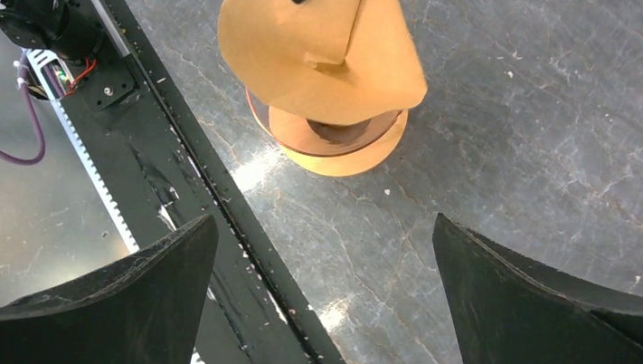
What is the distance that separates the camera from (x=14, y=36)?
432 millimetres

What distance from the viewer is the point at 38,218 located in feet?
1.693

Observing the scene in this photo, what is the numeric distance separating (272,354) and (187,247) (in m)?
0.386

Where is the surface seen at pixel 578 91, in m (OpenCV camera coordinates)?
(0.301, -0.106, 0.446)

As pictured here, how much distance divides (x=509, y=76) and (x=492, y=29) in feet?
0.206

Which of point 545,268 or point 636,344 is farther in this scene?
point 545,268

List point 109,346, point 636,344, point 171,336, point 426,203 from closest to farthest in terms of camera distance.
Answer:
1. point 636,344
2. point 109,346
3. point 171,336
4. point 426,203

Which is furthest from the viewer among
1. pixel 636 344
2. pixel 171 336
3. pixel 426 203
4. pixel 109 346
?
pixel 426 203

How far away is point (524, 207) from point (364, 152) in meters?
0.234

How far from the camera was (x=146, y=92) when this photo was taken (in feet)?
1.697

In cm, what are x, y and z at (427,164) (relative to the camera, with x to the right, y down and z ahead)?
(12.6, -2.1, 46.1)

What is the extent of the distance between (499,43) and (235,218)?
0.390 m

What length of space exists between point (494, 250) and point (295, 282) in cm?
39.2

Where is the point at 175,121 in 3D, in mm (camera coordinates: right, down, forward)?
(-194, -81, 523)

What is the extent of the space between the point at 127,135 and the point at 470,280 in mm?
507

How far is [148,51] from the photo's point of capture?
20.92 inches

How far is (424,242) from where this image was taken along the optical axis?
0.452m

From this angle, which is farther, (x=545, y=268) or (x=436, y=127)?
(x=436, y=127)

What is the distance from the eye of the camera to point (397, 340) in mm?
445

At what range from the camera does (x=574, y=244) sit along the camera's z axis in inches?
16.93

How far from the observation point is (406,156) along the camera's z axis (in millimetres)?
465

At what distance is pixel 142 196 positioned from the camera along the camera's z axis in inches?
19.66

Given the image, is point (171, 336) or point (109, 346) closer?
point (109, 346)
